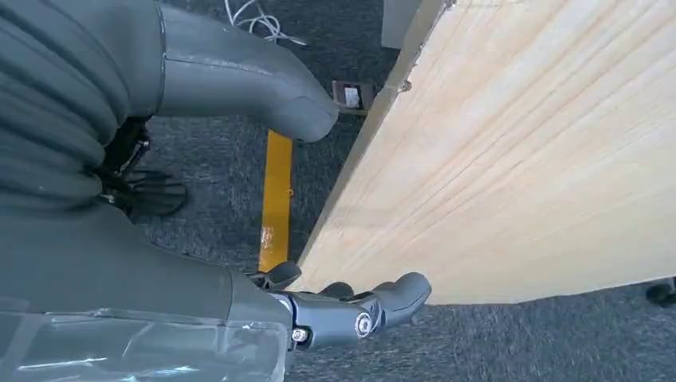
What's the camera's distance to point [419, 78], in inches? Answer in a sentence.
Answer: The depth of point [419, 78] is 4.9 in.
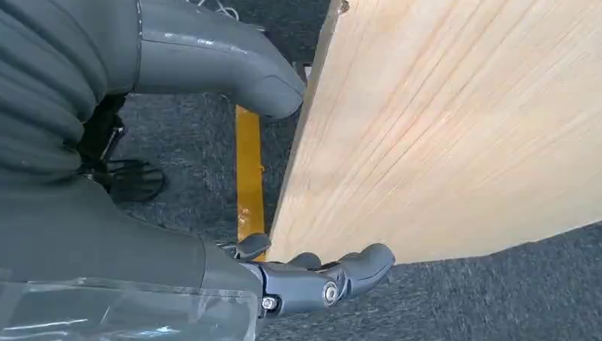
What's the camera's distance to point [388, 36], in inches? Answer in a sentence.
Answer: The depth of point [388, 36] is 5.7 in.
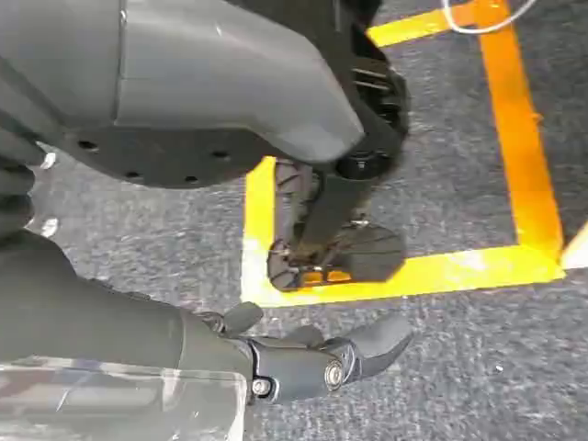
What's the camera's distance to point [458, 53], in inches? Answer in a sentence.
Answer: The depth of point [458, 53] is 29.5 in.
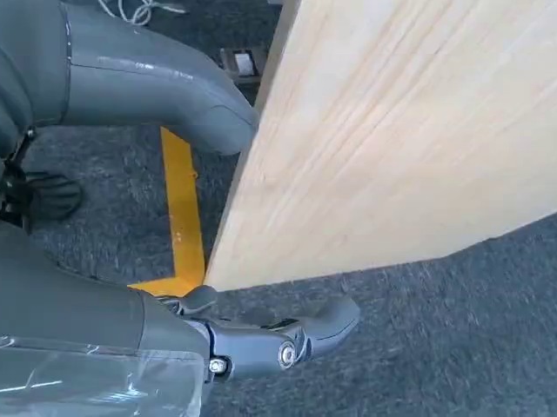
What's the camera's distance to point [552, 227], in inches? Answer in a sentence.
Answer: The depth of point [552, 227] is 39.5 in.
